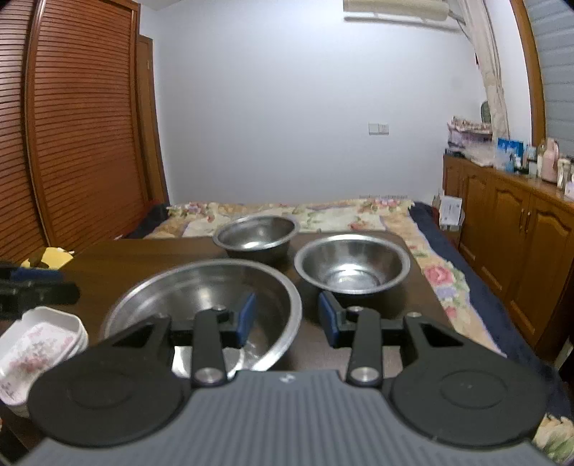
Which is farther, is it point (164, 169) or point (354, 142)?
point (164, 169)

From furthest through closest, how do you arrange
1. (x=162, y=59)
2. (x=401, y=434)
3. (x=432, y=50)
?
(x=162, y=59)
(x=432, y=50)
(x=401, y=434)

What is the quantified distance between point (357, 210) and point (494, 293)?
0.949 meters

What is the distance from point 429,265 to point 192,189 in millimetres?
2000

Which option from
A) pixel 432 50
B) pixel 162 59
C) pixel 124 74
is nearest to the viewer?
pixel 124 74

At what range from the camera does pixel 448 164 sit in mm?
1719

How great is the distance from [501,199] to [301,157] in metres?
1.451

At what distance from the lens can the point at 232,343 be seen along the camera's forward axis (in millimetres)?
83

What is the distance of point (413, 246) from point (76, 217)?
1335 millimetres

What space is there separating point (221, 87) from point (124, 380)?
7.314 ft

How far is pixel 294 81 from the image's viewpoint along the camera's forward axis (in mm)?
1763

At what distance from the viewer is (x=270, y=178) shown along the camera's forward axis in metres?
2.084

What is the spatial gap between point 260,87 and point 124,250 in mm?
1796

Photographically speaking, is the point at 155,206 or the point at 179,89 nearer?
the point at 155,206

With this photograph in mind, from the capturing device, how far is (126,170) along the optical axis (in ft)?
3.683

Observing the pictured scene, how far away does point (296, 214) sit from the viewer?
1331 mm

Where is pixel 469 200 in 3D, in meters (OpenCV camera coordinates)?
(1.197, -0.240, 1.461)

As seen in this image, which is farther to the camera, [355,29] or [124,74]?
[355,29]

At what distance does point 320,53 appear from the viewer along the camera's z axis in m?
1.648

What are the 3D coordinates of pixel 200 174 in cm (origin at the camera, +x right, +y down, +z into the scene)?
(-76.6, -53.8, 213.4)

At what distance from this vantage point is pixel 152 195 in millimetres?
1322

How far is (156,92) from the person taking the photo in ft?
6.164

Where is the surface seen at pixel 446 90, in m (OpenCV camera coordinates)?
(1.251, -1.168, 1.598)
